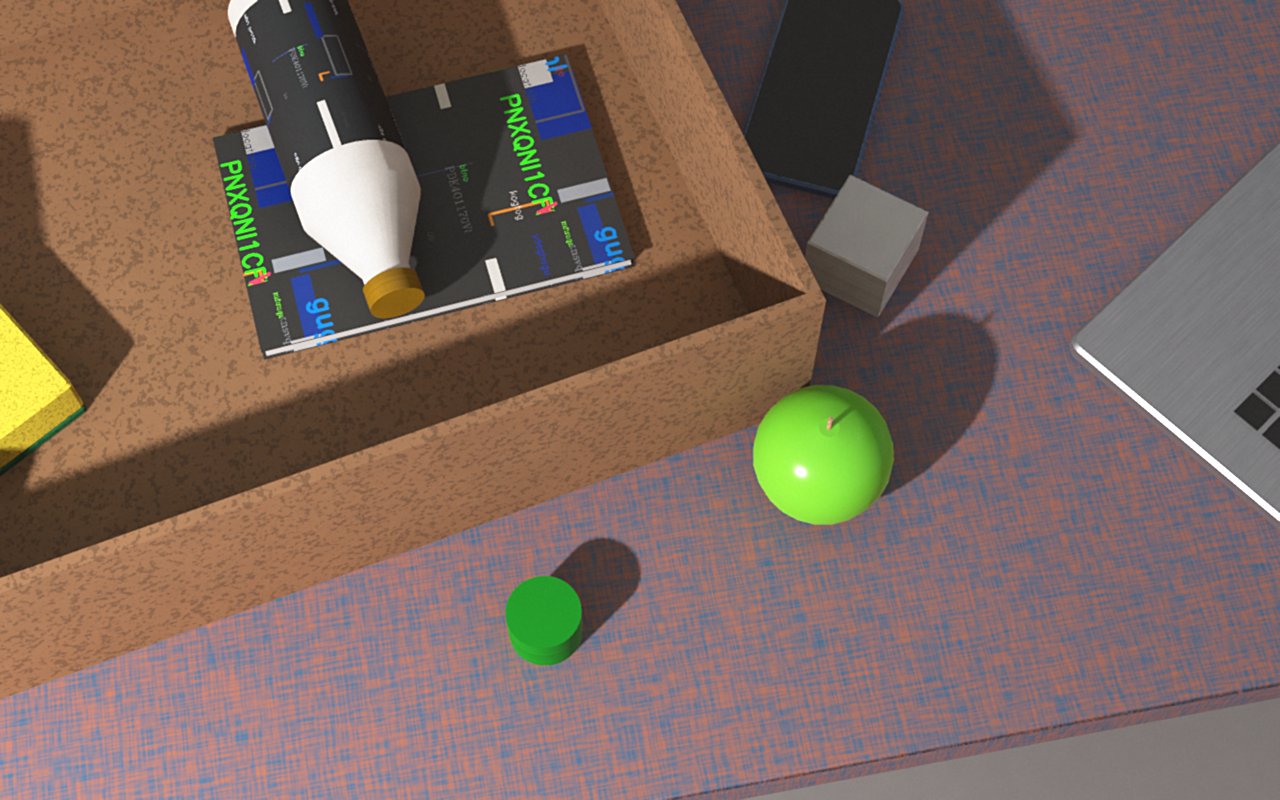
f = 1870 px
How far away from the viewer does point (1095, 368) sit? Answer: 1017mm
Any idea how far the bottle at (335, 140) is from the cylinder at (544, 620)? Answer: 280mm
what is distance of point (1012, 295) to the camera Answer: 1047mm
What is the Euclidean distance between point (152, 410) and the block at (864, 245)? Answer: 396mm
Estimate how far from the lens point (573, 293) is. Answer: 1043mm
